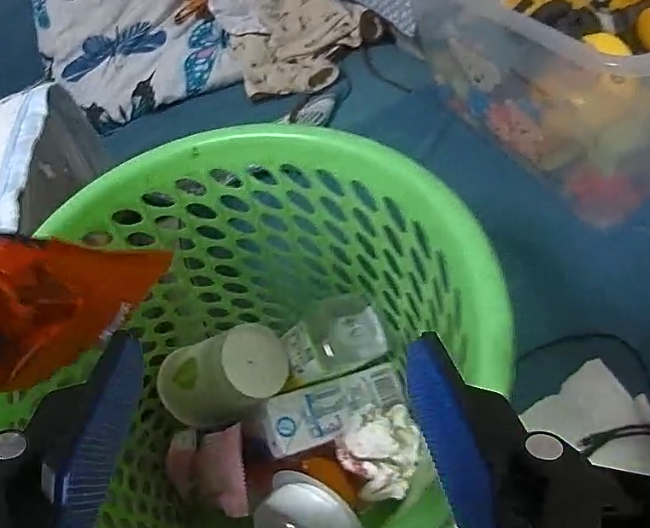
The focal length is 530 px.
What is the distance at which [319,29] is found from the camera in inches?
36.53

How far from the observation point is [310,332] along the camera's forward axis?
33.9 centimetres

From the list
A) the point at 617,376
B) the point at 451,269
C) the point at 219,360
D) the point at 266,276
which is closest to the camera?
the point at 451,269

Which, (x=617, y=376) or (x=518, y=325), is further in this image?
(x=518, y=325)

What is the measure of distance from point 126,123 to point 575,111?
2.869 ft

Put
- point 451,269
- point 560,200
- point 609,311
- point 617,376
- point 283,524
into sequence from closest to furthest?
point 451,269, point 283,524, point 617,376, point 609,311, point 560,200

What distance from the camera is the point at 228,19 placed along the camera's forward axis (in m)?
0.974

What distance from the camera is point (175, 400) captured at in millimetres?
363

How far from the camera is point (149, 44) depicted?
1.008m

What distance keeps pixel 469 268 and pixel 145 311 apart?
0.786ft

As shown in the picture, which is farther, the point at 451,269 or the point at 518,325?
the point at 518,325

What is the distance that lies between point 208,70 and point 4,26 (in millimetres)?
576

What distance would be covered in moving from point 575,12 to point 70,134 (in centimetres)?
58.0

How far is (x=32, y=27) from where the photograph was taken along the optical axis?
103.5 centimetres

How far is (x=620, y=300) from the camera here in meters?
0.498

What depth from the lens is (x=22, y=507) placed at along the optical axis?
0.067 meters

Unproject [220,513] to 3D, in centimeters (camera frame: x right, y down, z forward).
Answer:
(-7.3, 18.8, 35.6)

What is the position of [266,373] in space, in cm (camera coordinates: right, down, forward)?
(-3.8, 7.3, 34.5)

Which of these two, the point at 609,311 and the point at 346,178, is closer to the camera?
the point at 346,178

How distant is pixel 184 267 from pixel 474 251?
0.215 metres

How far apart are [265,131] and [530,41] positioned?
33.3 cm

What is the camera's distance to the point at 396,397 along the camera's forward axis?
355 mm

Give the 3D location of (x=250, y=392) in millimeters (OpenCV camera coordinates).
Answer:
(-47, 84, 334)
